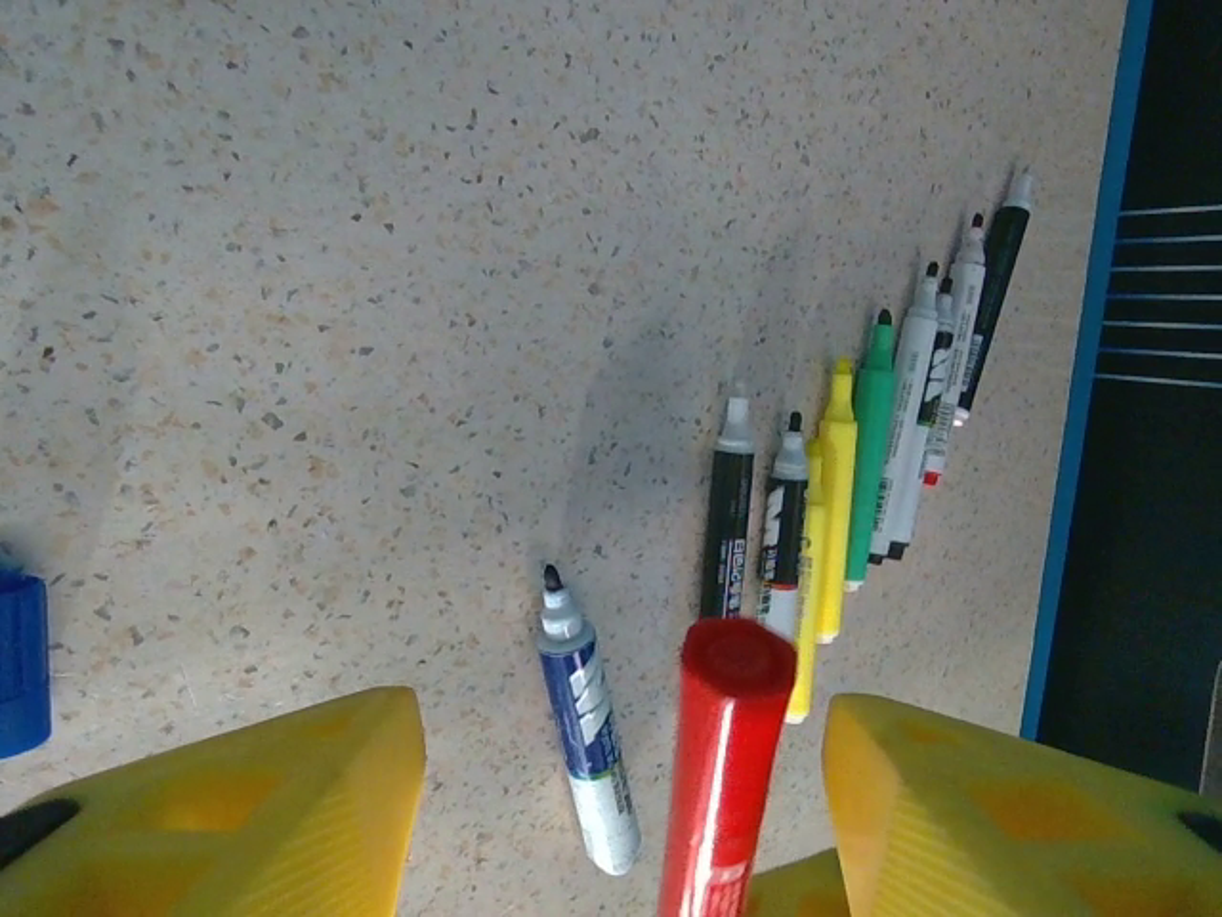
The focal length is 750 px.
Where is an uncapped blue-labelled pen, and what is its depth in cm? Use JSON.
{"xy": [589, 734], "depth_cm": 23.5}
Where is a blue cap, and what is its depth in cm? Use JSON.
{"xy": [16, 660], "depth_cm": 14.2}
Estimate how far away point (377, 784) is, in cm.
7.8
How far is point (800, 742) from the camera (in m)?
0.349
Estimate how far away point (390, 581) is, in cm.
20.2
